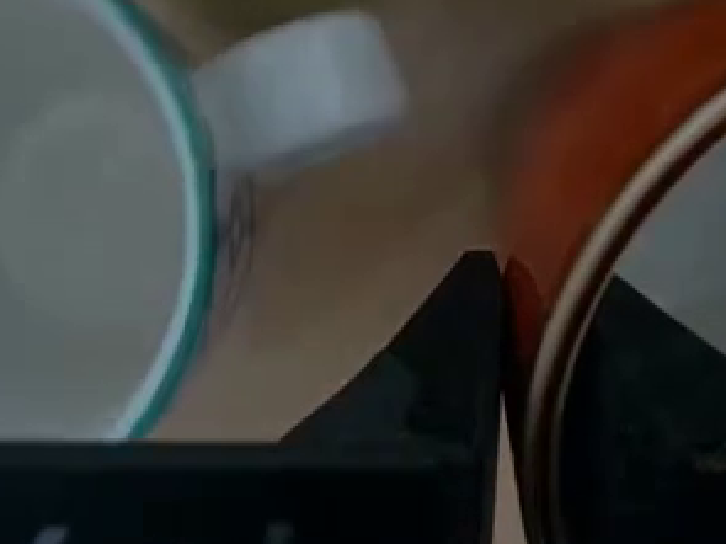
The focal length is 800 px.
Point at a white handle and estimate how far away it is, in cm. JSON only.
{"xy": [301, 94], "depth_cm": 10.8}
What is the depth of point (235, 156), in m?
0.110
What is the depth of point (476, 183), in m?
0.205
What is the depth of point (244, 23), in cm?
20.3
